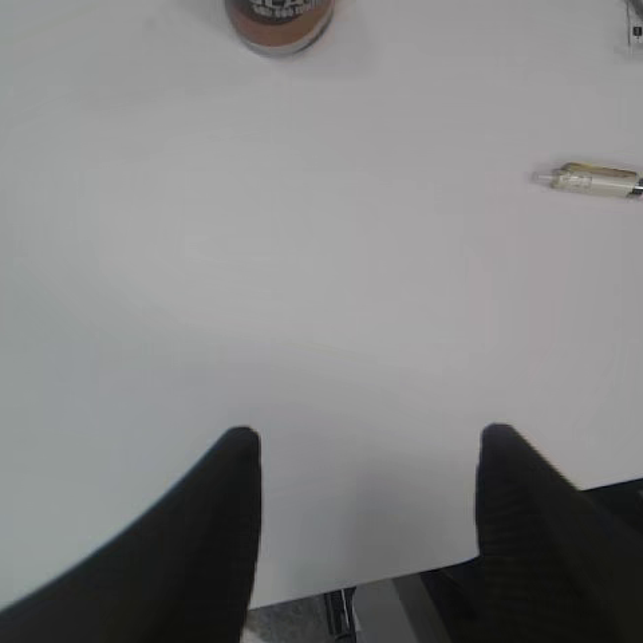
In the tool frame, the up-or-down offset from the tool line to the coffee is 8.1 cm up.
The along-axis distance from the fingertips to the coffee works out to 24.2 cm.
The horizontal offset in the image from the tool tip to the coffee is 4.2 cm left.
